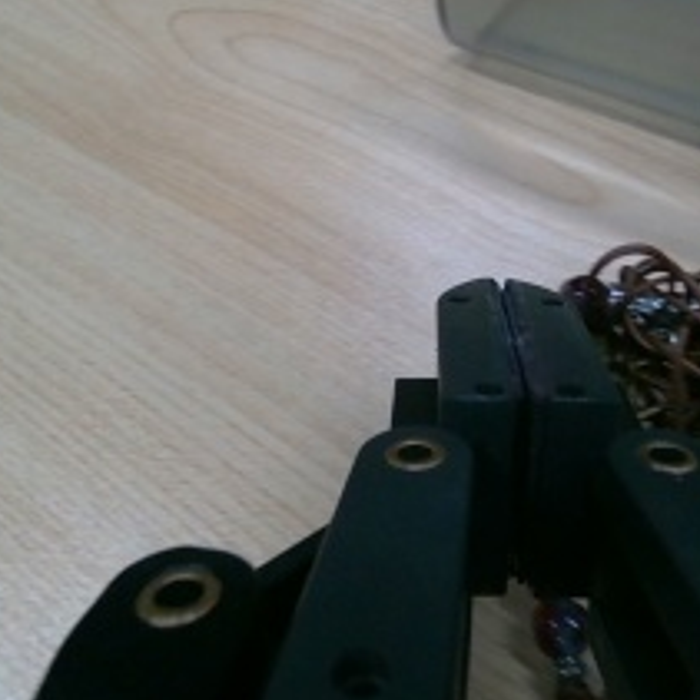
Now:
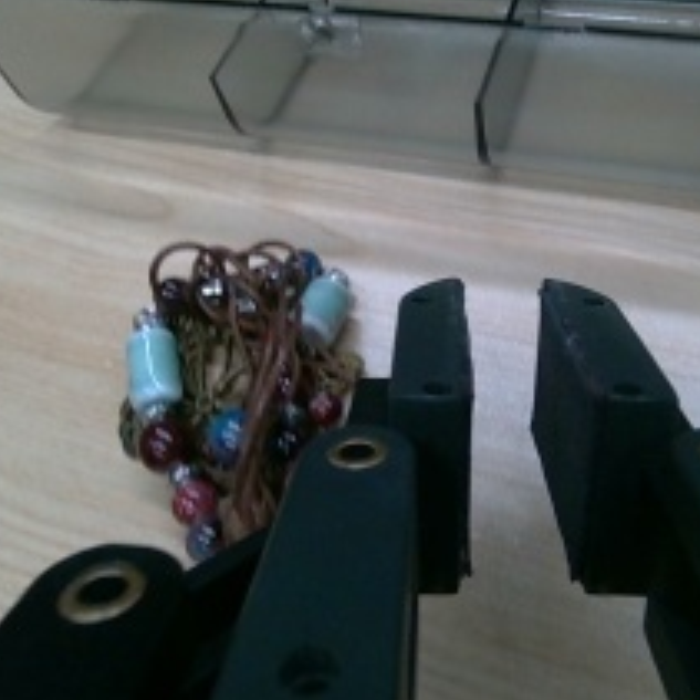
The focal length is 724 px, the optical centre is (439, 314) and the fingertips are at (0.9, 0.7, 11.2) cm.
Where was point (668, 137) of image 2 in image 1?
out of view
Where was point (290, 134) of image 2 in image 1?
out of view
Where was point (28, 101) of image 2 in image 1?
[445, 26]
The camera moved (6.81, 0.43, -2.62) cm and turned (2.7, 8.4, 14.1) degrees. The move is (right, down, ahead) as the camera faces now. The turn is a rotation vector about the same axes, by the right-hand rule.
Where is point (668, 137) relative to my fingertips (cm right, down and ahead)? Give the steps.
Match in image 1: out of view, so can't triangulate
Estimated depth ≈ 13.6 cm
Right of the camera = (x - centre x) * depth / focal length = (668 - 439) * 13.6 / 724 = 4.3 cm
Down from the camera = (y - centre y) * depth / focal length = (137 - 314) * 13.6 / 724 = -3.3 cm
Offset = (right, down, depth) - fingertips = (4.3, -3.3, 13.6) - (0.9, 0.7, 11.2) = (3.4, -4.0, 2.4) cm
Is that point where the fingertips would close? no
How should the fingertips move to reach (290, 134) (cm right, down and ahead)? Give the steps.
Match in image 1: out of view, so can't triangulate
Estimated depth ≈ 16.8 cm
Right of the camera = (x - centre x) * depth / focal length = (290 - 439) * 16.8 / 724 = -3.5 cm
Down from the camera = (y - centre y) * depth / focal length = (134 - 314) * 16.8 / 724 = -4.2 cm
Offset = (right, down, depth) - fingertips = (-3.5, -4.2, 16.8) - (0.9, 0.7, 11.2) = (-4.4, -4.9, 5.6) cm
Is that point where the fingertips would close? no
